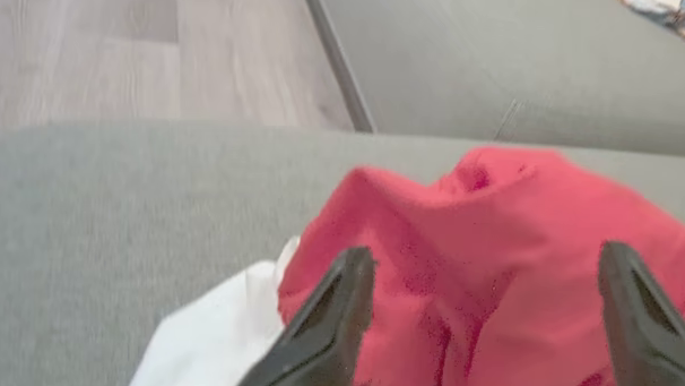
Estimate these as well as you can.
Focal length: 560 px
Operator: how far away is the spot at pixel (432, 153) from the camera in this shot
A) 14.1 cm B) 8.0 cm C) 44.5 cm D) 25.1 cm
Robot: C)
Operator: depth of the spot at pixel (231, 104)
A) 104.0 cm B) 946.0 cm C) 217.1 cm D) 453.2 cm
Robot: A)
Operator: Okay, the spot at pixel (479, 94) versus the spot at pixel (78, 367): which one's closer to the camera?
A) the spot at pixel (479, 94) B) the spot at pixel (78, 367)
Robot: B)
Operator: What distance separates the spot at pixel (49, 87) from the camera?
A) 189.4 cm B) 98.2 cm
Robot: B)
